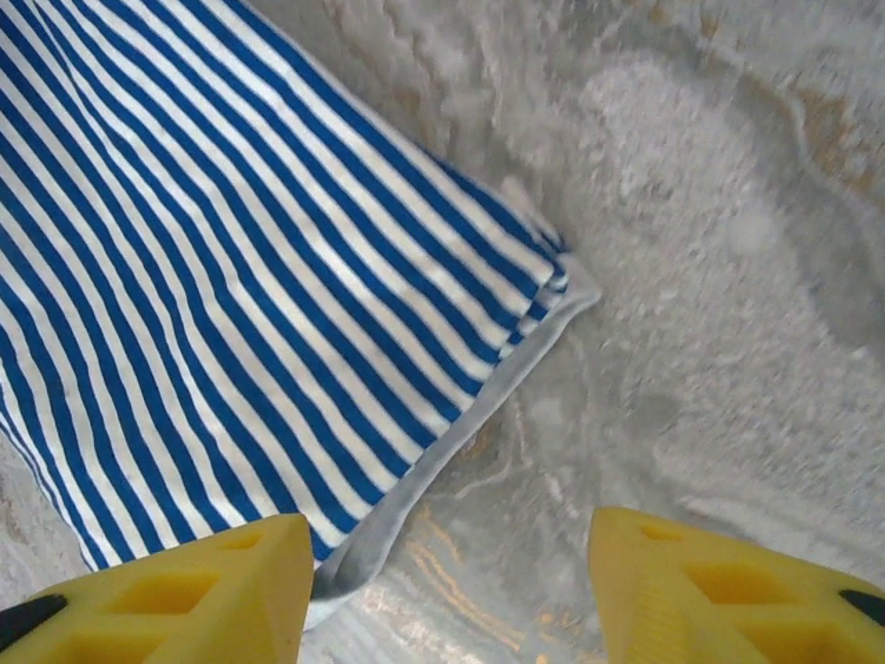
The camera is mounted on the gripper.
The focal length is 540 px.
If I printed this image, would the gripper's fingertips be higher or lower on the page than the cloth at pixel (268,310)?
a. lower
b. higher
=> a.
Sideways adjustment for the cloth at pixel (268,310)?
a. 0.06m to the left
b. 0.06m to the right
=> a.
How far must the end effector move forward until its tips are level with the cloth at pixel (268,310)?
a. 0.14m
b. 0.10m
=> b.
